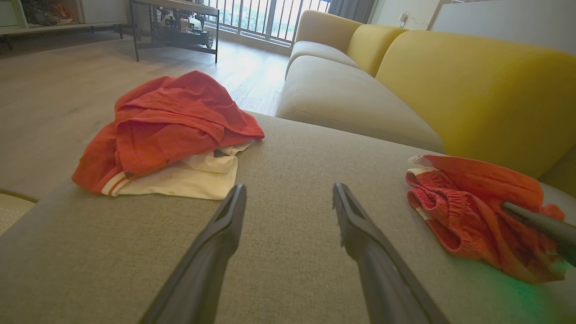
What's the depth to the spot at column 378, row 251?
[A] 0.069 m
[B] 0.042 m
A
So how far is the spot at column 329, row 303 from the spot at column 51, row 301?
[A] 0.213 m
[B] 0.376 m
A
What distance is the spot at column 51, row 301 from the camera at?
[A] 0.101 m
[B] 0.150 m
B
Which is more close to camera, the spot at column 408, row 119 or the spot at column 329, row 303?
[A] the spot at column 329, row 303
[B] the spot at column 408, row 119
A
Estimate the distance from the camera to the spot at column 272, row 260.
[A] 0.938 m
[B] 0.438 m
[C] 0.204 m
C
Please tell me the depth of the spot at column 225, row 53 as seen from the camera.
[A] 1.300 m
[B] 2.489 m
B
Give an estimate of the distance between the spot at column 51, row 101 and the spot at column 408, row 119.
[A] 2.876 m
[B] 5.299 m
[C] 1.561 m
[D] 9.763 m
C
